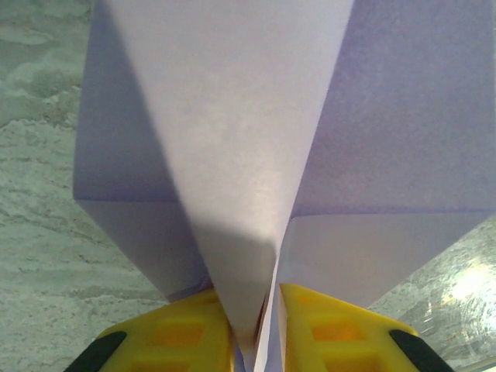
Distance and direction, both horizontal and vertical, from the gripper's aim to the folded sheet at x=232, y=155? 0.7 cm left and 4.2 cm up to line up with the folded sheet at x=232, y=155.
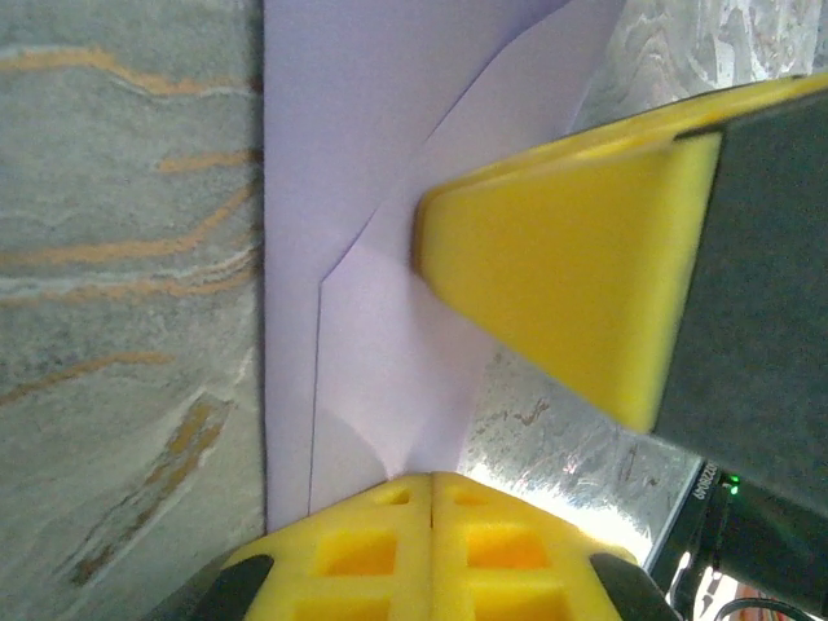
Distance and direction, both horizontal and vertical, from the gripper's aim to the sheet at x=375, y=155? 0.8 cm left and 6.0 cm up to line up with the sheet at x=375, y=155.
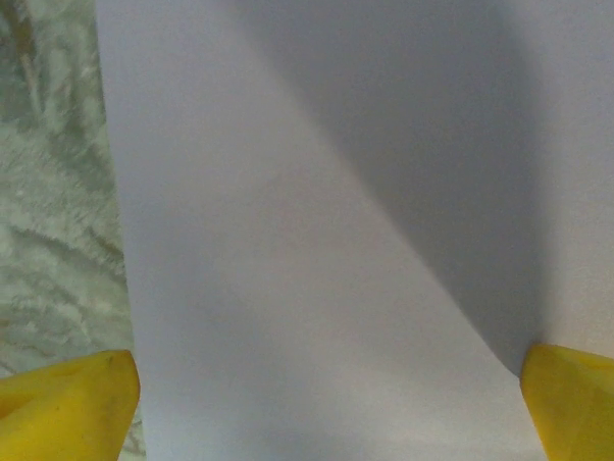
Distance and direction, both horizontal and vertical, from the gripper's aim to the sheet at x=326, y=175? 0.1 cm left and 3.9 cm up to line up with the sheet at x=326, y=175.
